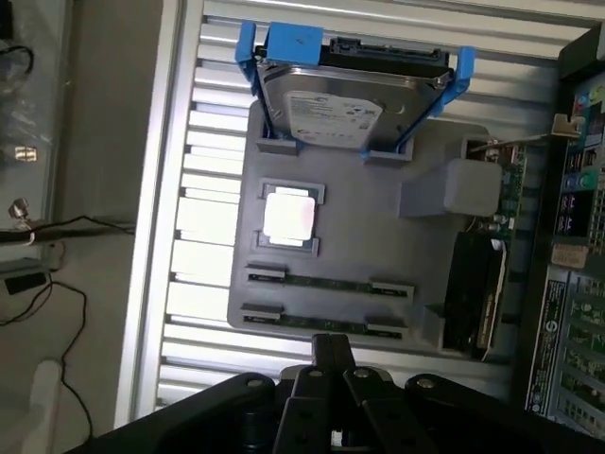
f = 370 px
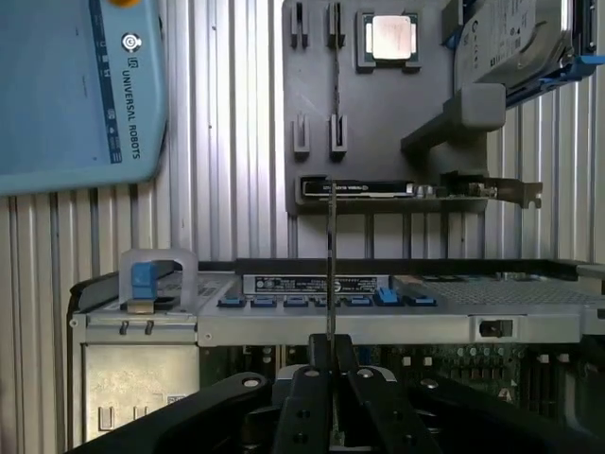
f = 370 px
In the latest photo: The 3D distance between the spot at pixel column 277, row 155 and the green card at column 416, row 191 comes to 14.4 cm.
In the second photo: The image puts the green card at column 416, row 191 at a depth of 30.6 cm.
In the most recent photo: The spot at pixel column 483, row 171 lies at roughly 37.7 cm from the camera.
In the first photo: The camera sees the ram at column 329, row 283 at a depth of 33.6 cm.
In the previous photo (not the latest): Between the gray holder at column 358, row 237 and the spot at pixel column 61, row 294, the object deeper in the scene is the spot at pixel column 61, row 294.
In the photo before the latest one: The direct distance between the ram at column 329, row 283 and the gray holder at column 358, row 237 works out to 4.9 cm.
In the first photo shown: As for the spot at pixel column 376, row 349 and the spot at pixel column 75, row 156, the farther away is the spot at pixel column 75, row 156.
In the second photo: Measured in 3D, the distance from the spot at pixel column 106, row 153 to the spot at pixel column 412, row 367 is 35.3 cm.
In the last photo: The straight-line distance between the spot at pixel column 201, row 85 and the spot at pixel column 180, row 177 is 9.4 cm.
